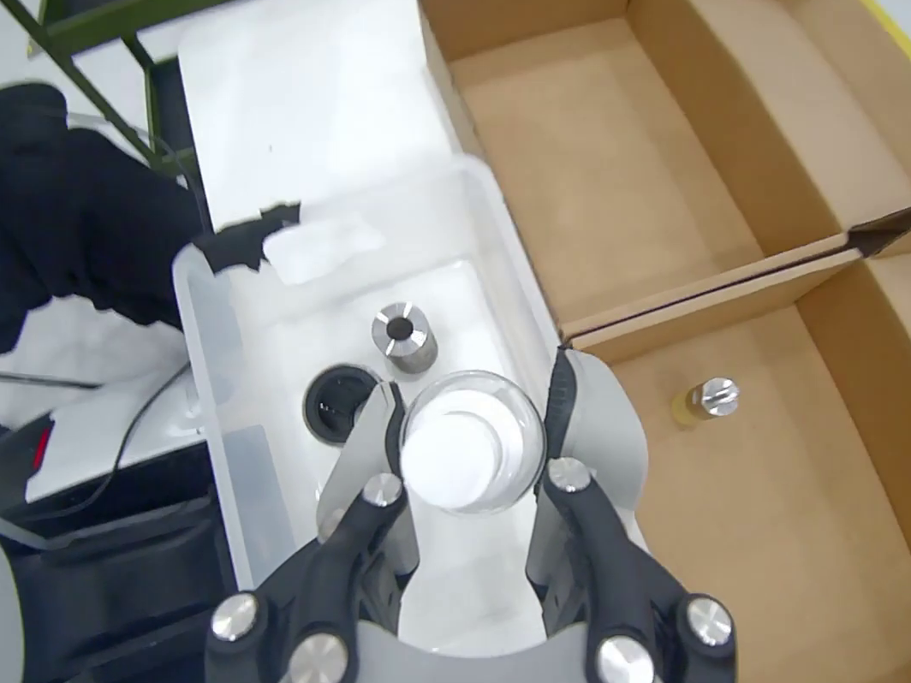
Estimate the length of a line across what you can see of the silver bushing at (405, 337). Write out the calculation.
Real span ≈ 3.8 cm
Opposite edges: (386, 357), (426, 317)
Apparent span = √((426 - 386)² + (357 - 317)²) = 57 px
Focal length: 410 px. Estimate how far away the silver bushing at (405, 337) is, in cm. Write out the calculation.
Distance = focal length · real span / apparent span = 410 · 3.8 / 57 = 27.3 cm
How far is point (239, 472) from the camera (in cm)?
21.8
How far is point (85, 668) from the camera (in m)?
0.47
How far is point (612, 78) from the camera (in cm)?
36.6
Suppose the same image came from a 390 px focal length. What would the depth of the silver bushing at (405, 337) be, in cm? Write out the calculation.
Distance = focal length · real span / apparent span = 390 · 3.8 / 57 = 26.0 cm
